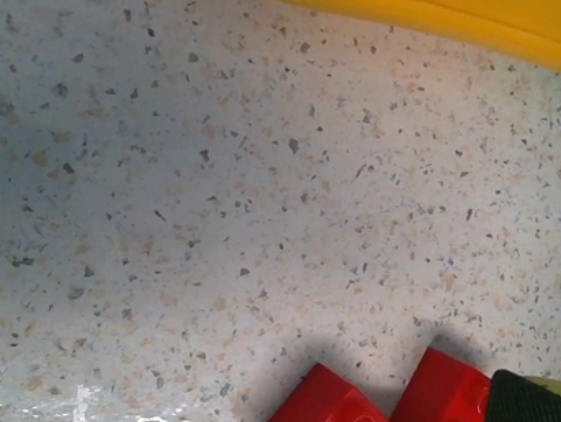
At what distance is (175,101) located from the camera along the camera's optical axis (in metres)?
0.141

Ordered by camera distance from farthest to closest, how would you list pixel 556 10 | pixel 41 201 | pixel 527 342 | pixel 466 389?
pixel 527 342
pixel 466 389
pixel 556 10
pixel 41 201

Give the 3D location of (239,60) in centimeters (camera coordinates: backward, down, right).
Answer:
(-14.8, -4.2, -1.2)

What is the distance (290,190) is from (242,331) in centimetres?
4.4

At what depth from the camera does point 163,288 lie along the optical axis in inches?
5.66

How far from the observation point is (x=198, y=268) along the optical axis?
0.148 m

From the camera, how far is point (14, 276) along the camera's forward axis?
12.6cm

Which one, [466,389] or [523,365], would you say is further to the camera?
[523,365]

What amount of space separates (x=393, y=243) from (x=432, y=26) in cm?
6.9

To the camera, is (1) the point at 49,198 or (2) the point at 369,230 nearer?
(1) the point at 49,198

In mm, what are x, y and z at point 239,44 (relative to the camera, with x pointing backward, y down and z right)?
(-148, -47, -12)

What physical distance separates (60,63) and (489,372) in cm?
17.9

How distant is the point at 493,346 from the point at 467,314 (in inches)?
0.74

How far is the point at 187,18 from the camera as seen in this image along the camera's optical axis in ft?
0.461

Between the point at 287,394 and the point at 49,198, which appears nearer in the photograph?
the point at 49,198

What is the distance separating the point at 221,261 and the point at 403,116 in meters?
0.076

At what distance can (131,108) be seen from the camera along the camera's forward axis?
0.136 metres

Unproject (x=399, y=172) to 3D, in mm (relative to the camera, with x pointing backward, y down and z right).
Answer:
(-177, -12, 38)

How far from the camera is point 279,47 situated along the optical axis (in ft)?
0.504

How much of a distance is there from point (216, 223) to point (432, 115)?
8.3 centimetres

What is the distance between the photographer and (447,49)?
7.15 inches

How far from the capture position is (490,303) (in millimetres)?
201

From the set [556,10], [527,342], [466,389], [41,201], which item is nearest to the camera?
[41,201]
